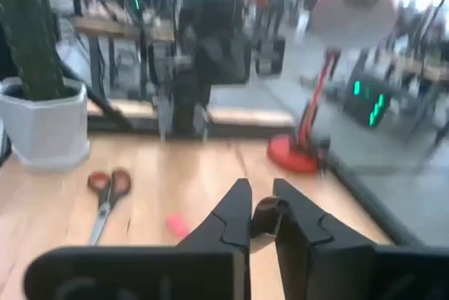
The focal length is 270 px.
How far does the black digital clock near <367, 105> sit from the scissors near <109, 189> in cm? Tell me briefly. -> They're about 351.8 centimetres apart.
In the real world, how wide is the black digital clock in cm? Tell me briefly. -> That'd be about 53.0 centimetres.
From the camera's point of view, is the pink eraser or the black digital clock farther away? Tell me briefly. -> I think the black digital clock.
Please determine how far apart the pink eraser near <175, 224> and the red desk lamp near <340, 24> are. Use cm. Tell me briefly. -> Roughly 43.2 centimetres in a straight line.
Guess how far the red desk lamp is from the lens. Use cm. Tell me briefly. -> It's about 44.4 centimetres away.
